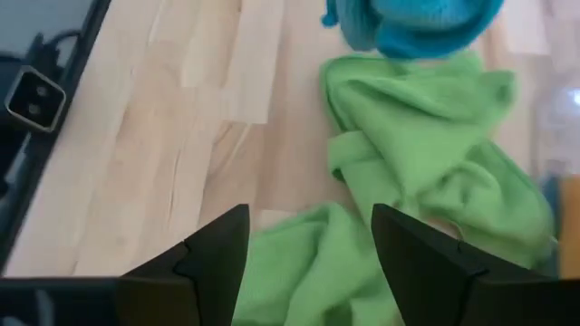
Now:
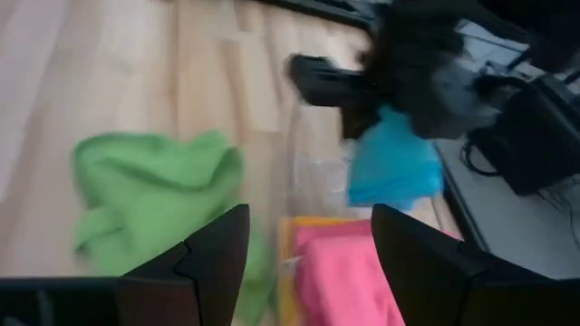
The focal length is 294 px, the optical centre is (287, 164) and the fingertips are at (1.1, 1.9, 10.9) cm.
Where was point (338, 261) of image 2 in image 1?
out of view
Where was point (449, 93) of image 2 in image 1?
out of view
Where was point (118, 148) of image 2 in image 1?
[360, 69]
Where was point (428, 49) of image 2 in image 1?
out of view
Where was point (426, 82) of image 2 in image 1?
out of view
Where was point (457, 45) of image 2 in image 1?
out of view
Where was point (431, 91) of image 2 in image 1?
out of view
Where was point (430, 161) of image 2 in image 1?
out of view
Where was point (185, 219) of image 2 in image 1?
[448, 151]
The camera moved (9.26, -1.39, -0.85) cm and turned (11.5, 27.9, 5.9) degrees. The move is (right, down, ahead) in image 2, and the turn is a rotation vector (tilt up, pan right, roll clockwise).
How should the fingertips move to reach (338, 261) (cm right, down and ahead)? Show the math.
Match in image 1: out of view, so can't triangulate
Depth ≈ 22.2 cm
Right of the camera = (x − centre x) × depth / focal length = (338 − 287) × 22.2 / 294 = 3.9 cm
Down from the camera = (y − centre y) × depth / focal length = (261 − 164) × 22.2 / 294 = 7.3 cm
From the fingertips = (right, down, depth) − fingertips = (3.9, 7.3, 22.2) − (1.1, 1.9, 10.9) = (2.8, 5.4, 11.3) cm
Between the fingers? no
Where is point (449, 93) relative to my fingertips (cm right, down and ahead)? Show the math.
Match in image 1: out of view, so can't triangulate
Depth ≈ 20.4 cm
Right of the camera = (x − centre x) × depth / focal length = (449 − 287) × 20.4 / 294 = 11.2 cm
Down from the camera = (y − centre y) × depth / focal length = (93 − 164) × 20.4 / 294 = -4.9 cm
From the fingertips = (right, down, depth) − fingertips = (11.2, -4.9, 20.4) − (1.1, 1.9, 10.9) = (10.1, -6.8, 9.5) cm
Between the fingers? no
